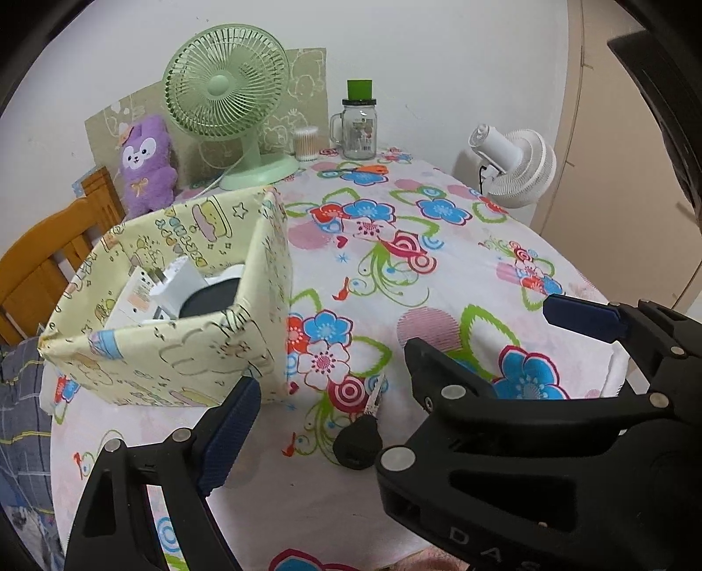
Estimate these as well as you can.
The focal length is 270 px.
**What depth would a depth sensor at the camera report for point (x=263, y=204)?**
7.1 inches

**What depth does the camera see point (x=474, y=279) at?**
10.4 inches

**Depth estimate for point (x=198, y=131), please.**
12.7 inches

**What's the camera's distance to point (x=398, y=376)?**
7.7 inches

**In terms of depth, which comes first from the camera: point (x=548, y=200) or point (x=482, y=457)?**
point (x=482, y=457)

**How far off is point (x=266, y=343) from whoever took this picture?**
5.3 inches

